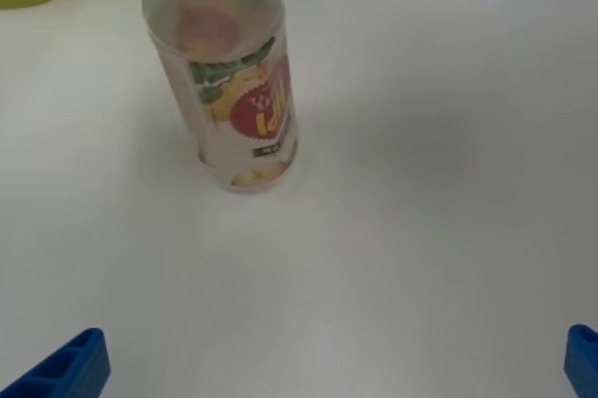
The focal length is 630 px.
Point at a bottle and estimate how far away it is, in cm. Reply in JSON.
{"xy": [220, 31], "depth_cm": 28.1}
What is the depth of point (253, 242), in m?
0.399
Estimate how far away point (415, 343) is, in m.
0.369
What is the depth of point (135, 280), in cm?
38.8
